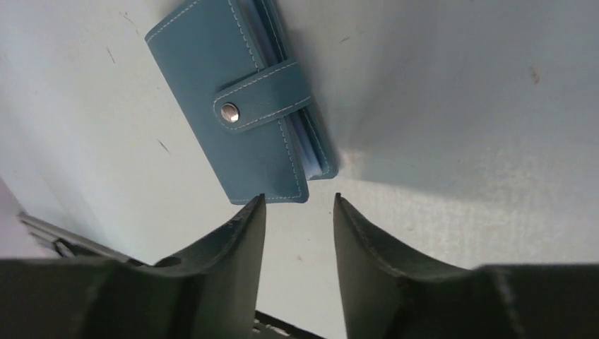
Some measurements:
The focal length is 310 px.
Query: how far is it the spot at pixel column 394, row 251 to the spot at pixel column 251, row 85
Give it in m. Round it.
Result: 0.09 m
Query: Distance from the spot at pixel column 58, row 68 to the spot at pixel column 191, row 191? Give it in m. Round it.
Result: 0.16 m
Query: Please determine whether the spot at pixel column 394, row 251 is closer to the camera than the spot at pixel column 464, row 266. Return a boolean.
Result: true
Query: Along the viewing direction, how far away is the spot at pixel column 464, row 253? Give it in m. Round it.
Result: 0.15 m
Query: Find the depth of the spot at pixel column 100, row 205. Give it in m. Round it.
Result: 0.36 m
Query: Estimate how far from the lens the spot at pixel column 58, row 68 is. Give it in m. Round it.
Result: 0.26 m
